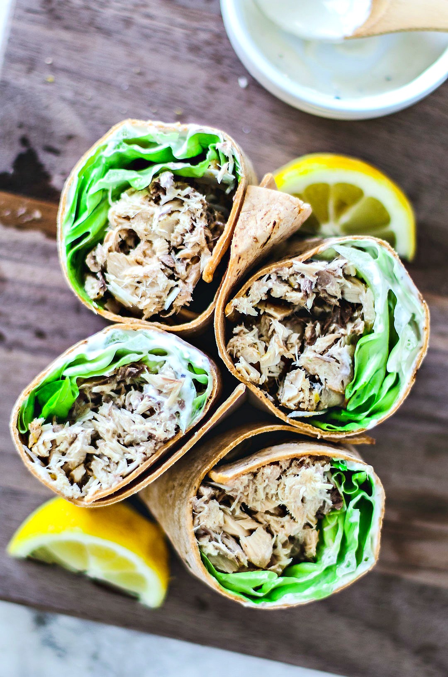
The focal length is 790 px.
Next: the tortilla wrap at x=155, y=221 or the lemon wedge at x=99, y=546, which is closer to the camera?
the tortilla wrap
Edge to edge, how wide is the wrap sandwich at x=271, y=514 (m)?
0.058 meters
Please report the distance between the lens and the wrap sandwich at x=271, y=514. [m]
0.254 meters
Am I right that the lemon wedge at x=99, y=546 is wider than 0.07 meters? Write 1 for yes and 0 for no.
0
Tell me if the tortilla wrap at x=155, y=221 is wider than 0.1 meters. Write 1 for yes and 0 for no.
0
